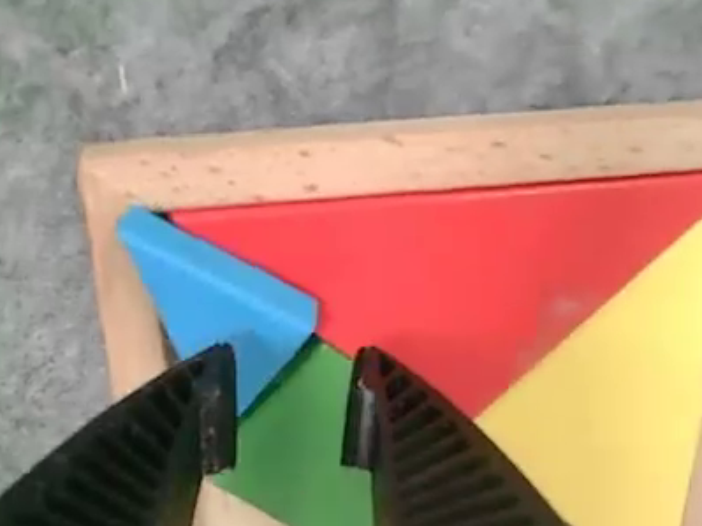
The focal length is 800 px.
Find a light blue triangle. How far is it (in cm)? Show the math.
Position in the image: (215, 291)
Edges: (127, 210), (284, 366)
Size in the image = sqrt((284 - 127)^2 + (366 - 210)^2) = 221 px
Real size ≈ 3.9 cm
Depth = focal length * real size / size in the image = 800 * 3.9 / 221 = 14.1 cm
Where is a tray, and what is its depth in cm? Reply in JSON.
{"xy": [424, 150], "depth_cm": 13.5}
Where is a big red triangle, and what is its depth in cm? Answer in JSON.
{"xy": [460, 284], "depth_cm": 14.5}
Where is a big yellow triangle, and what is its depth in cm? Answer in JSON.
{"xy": [618, 426], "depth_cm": 16.1}
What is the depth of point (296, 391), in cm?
15.2
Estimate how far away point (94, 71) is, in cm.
13.4
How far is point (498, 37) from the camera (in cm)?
13.9
